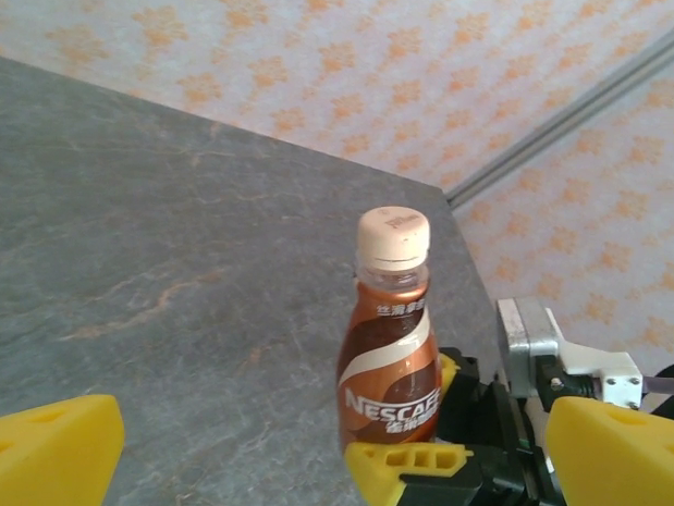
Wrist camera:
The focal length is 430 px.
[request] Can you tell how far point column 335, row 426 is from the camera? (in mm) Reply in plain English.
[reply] 484 millimetres.
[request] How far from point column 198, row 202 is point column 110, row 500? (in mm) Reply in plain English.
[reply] Roughly 317 millimetres in a straight line.
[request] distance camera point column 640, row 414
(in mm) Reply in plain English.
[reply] Estimated at 84 millimetres.
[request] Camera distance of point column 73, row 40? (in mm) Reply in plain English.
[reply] Depth: 461 millimetres.
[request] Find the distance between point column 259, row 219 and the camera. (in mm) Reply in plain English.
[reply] Its depth is about 566 millimetres.
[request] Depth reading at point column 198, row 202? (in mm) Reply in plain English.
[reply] Approximately 515 millimetres.
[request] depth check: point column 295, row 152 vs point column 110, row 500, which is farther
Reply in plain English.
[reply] Point column 295, row 152 sits farther back.
